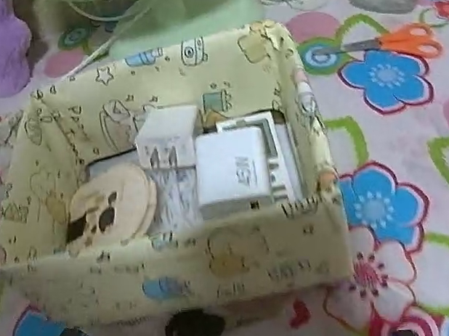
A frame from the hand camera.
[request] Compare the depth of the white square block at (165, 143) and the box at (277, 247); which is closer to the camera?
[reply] box
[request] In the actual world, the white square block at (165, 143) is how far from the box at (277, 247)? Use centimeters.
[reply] 11.6
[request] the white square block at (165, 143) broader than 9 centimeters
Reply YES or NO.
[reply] NO.
